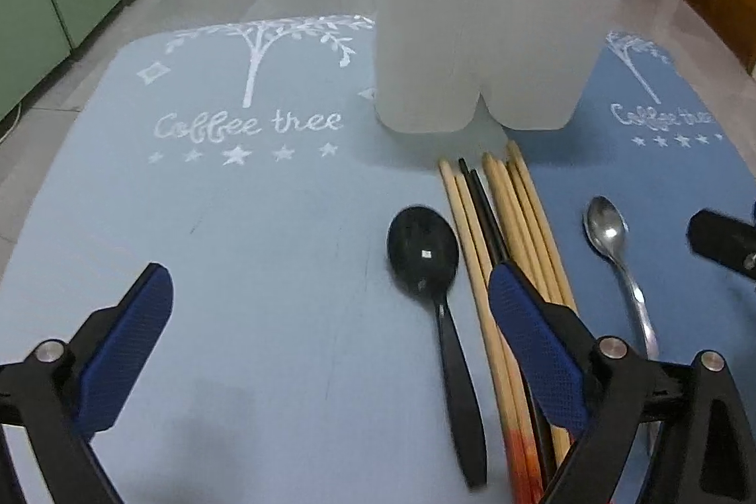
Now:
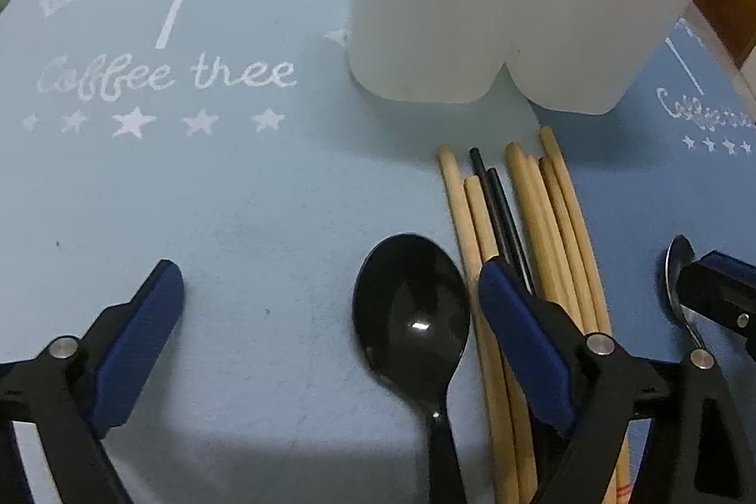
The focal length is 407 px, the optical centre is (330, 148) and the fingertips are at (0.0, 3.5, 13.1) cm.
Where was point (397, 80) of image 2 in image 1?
[408, 120]
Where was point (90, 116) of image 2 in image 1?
[203, 152]
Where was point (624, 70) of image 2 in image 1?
[567, 97]
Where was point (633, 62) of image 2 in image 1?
[573, 91]
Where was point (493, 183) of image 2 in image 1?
[474, 179]
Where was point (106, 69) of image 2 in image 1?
[209, 122]
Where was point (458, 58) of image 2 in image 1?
[444, 101]
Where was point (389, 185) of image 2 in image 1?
[407, 184]
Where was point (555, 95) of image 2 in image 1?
[518, 119]
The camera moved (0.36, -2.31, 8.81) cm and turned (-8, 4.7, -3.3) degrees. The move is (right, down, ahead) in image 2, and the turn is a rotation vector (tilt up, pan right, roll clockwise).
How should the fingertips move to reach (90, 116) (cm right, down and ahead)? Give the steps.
In image 1: (203, 152)
Lens distortion: too large to triangulate
Estimated depth ≈ 15.3 cm
Right of the camera ≈ -10.4 cm
Down from the camera ≈ -1.4 cm
From the fingertips = (right, down, depth) − fingertips = (-10.4, -1.4, 15.3) − (0.0, 3.5, 13.1) = (-10.4, -4.9, 2.2) cm
Between the fingers? no
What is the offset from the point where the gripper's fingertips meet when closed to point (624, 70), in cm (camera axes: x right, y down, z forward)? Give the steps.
In image 1: (567, 97)
Lens distortion: too large to triangulate
Estimated depth ≈ 14.6 cm
Right of the camera ≈ 13.3 cm
Down from the camera ≈ -3.5 cm
From the fingertips = (right, down, depth) − fingertips = (13.3, -3.5, 14.6) − (0.0, 3.5, 13.1) = (13.3, -7.0, 1.5) cm
Between the fingers? no
